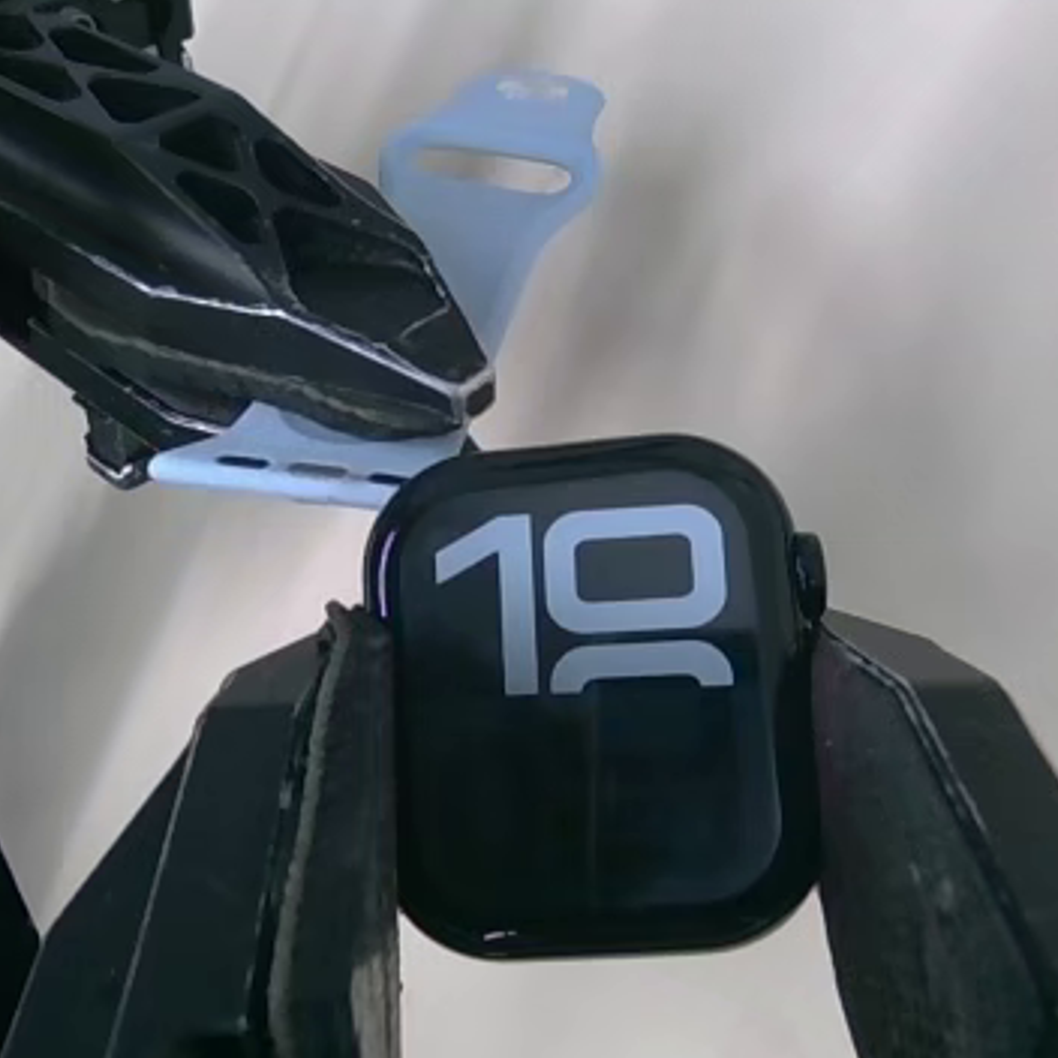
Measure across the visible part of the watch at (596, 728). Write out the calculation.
Physical size ~ 4.0 cm
Endpoints: (582, 445), (608, 953)
Size in pixels = sqrt((608 - 582)**2 + (953 - 445)**2) = 509 px
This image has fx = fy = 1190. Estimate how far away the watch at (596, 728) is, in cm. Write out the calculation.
Distance = focal length * physical size / size in pixels = 1190 * 4.0 / 509 = 9.4 cm
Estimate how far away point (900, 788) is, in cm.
7.3
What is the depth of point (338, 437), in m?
0.11
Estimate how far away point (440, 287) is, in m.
0.12
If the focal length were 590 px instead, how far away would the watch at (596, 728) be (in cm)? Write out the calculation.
Distance = focal length * physical size / size in pixels = 590 * 4.0 / 509 = 4.6 cm
